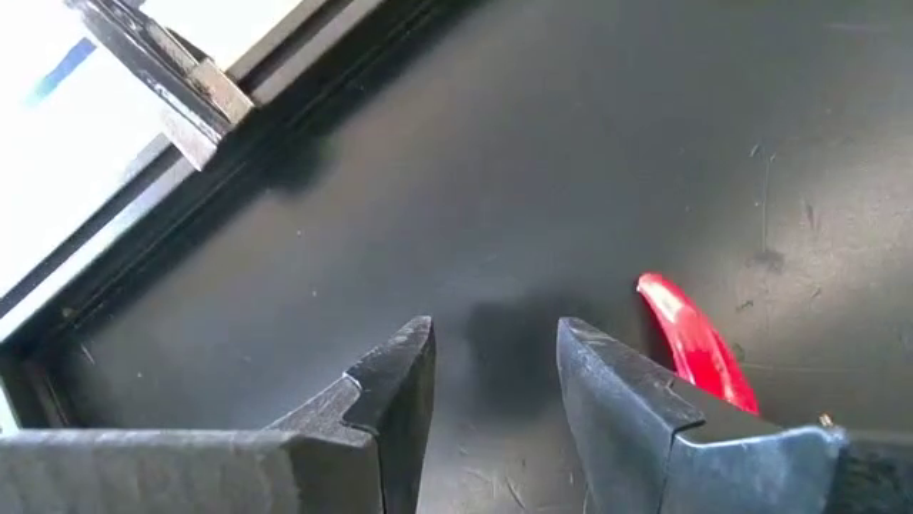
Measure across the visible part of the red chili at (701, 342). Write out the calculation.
Actual span ≈ 1.2 cm
Edges: (673, 362), (718, 332)
Span in the image = √((718 - 673)² + (362 - 332)²) = 54 px
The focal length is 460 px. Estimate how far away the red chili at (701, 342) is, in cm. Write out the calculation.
Distance = focal length × actual span / span in the image = 460 × 1.2 / 54 = 10.2 cm
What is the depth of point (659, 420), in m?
0.062
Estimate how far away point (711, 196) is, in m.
0.120
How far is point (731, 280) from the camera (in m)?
0.116
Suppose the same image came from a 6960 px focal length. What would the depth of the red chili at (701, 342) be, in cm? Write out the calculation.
Distance = focal length × actual span / span in the image = 6960 × 1.2 / 54 = 154.7 cm
